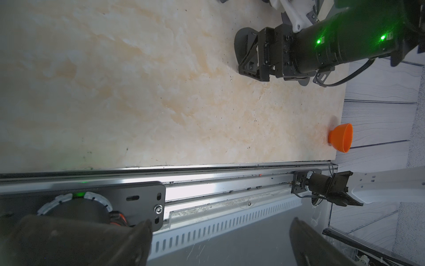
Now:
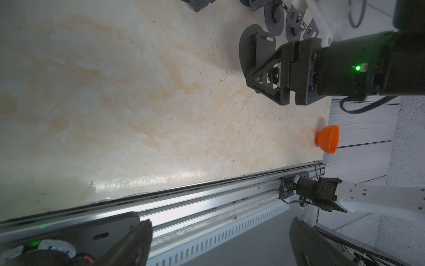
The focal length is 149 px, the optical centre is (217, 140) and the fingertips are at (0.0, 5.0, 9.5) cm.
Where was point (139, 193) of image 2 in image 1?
[165, 165]
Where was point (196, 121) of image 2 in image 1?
[217, 104]
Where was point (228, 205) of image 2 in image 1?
[243, 191]
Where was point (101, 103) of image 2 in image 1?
[140, 77]
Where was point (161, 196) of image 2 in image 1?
[182, 172]
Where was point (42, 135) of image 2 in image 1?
[92, 100]
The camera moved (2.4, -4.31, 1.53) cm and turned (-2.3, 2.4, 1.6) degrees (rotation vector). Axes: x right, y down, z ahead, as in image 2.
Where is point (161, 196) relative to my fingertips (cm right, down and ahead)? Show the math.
Same point in image 1: (182, 172)
Lens distortion: small
With the camera's turn undone = (182, 172) rotated by (2.3, -2.4, -1.6) degrees = (176, 167)
Parallax in y = 167 - 196 = -29 px
Pixels from centre = 167 - 140 = 27 px
Depth = (focal length · move down - pixels from centre · move ahead) / parallax = (149 · (-4.31) - 27 · 1.53) / (-29) = (-642.19 - 41.31) / (-29) = -683.5 / (-29) = 23.6 cm
Right of the camera ≈ -8.9 cm
Down from the camera ≈ 8.2 cm
From the fingertips = (right, down, depth) - fingertips = (-8.9, 8.2, 23.6) - (0.0, 5.0, 9.5) = (-8.9, 3.2, 14.1) cm
Is that point where the fingertips would close? no
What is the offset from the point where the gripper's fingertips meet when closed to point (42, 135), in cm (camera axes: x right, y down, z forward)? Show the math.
Same point in image 1: (92, 100)
Lens distortion: small
With the camera's turn undone = (92, 100) rotated by (2.3, -2.4, -1.6) degrees = (78, 96)
Parallax in y = 96 - 135 = -39 px
Pixels from centre = 96 - 140 = -44 px
Depth = (focal length · move down - pixels from centre · move ahead) / parallax = (149 · (-4.31) - (-44) · 1.53) / (-39) = (-642.19 - (-67.32)) / (-39) = -574.87 / (-39) = 14.7 cm
Right of the camera = (x - centre x) · depth / focal length = (42 - 217) · 14.7 / 149 = -17.3 cm
Down from the camera = (y - centre y) · depth / focal length = (135 - 140) · 14.7 / 149 = -0.5 cm
From the fingertips = (right, down, depth) - fingertips = (-17.3, -0.5, 14.7) - (0.0, 5.0, 9.5) = (-17.3, -5.5, 5.2) cm
Is that point where the fingertips would close? no
